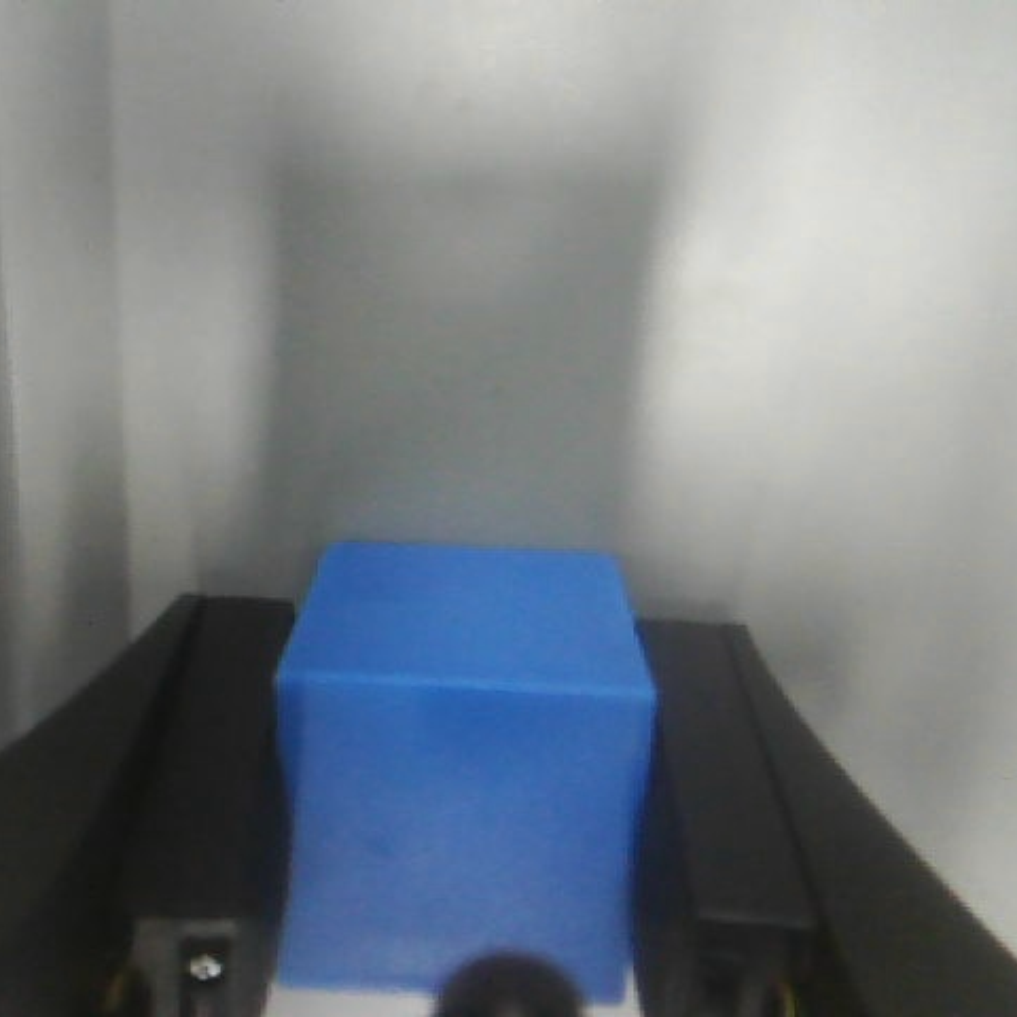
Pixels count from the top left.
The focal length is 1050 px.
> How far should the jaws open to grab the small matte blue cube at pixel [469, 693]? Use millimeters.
About 34 millimeters
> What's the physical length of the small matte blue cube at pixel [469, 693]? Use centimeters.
About 4.8 centimeters
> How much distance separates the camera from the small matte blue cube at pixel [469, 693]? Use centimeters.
About 9.6 centimeters
